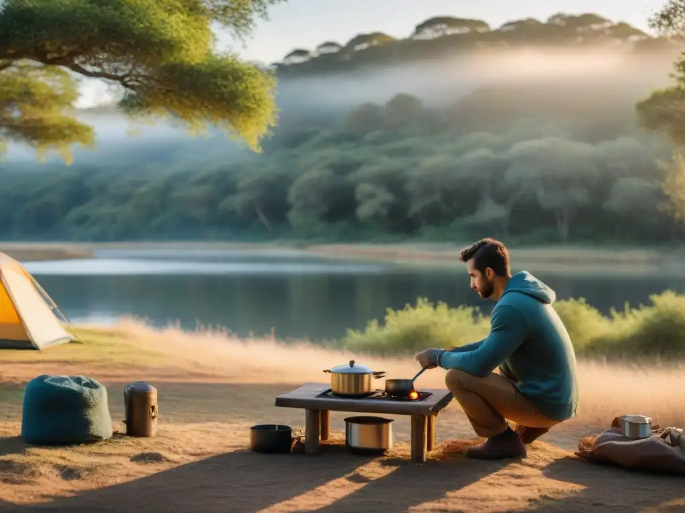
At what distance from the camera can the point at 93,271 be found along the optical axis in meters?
49.6

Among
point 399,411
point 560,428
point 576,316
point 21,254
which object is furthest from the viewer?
point 21,254

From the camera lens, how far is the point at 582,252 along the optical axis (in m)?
55.0

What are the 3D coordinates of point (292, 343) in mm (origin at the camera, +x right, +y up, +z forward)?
(-958, -1678, 15969)

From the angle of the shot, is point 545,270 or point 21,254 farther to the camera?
point 21,254

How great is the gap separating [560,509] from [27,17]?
27.8ft

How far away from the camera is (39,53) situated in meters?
10.3

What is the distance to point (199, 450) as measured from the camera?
17.1ft

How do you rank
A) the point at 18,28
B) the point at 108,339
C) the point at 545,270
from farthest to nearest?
the point at 545,270
the point at 108,339
the point at 18,28

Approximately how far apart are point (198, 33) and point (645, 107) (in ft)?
30.7

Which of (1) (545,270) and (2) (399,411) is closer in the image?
(2) (399,411)

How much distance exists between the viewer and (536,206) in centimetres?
6062

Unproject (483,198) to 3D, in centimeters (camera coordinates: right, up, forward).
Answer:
(1044, 429, 6159)

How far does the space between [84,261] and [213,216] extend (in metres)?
19.2

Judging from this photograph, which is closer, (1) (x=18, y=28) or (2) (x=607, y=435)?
(2) (x=607, y=435)

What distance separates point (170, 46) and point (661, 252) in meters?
48.3

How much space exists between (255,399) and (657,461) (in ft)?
13.3

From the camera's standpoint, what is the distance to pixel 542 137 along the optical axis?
76875 millimetres

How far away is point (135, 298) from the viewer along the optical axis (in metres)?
33.7

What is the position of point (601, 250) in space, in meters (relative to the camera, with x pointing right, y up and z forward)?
(16.91, 0.41, 54.19)

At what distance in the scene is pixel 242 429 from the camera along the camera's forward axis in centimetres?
620

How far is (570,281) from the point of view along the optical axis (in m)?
39.7

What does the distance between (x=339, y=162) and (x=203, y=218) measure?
14204 mm
